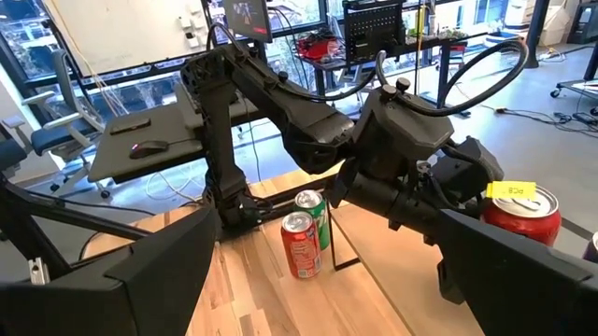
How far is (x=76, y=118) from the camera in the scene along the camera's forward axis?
90.71 inches

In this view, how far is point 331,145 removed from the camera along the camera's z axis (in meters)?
0.309

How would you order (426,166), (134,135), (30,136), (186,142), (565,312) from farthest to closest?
1. (30,136)
2. (134,135)
3. (186,142)
4. (426,166)
5. (565,312)

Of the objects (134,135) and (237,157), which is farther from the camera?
(237,157)

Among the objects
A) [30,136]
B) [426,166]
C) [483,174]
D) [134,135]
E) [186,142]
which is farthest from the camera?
[30,136]

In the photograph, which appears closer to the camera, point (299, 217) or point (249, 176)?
point (299, 217)

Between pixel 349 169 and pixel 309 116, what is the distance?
0.260 feet

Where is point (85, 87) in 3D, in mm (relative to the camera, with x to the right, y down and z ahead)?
(-1983, -727, 2707)

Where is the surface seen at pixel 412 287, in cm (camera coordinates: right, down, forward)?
(13.2, 14.7, 36.9)

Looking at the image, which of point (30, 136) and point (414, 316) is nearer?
point (414, 316)

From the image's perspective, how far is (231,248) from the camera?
2.220ft

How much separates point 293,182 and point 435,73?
3.627 m

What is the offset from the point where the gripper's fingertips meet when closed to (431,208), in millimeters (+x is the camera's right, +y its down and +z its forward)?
(116, 23, 194)

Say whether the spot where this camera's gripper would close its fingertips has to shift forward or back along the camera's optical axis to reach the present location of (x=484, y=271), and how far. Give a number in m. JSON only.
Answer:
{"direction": "back", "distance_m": 0.027}

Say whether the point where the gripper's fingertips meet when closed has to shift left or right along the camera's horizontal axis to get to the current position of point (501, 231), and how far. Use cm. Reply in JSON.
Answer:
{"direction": "right", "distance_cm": 4.4}

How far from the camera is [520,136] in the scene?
8.215 ft

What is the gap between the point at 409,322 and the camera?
33.5 cm

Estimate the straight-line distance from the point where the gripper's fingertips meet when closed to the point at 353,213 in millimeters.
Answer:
401

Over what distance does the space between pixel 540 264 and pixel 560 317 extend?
1.0cm

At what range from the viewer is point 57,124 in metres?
2.261

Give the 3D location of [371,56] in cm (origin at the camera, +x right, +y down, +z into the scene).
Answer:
(49.9, -83.8, 227.5)

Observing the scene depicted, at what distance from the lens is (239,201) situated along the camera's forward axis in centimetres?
70.9

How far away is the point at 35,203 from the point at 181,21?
2.680 m

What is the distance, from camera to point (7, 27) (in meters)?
2.602

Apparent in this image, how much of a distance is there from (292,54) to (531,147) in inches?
92.91

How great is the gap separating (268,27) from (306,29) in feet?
8.568

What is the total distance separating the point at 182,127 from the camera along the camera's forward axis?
115.2 centimetres
